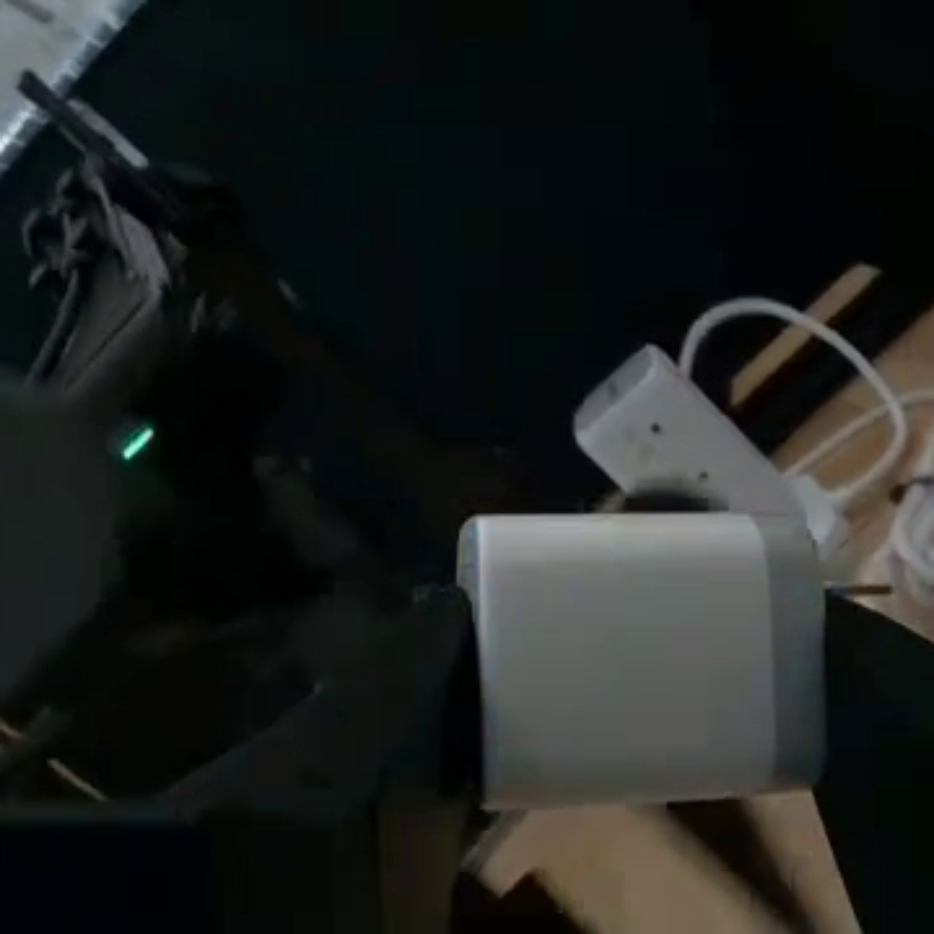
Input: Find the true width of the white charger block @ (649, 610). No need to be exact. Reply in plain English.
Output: Roughly 0.04 m.
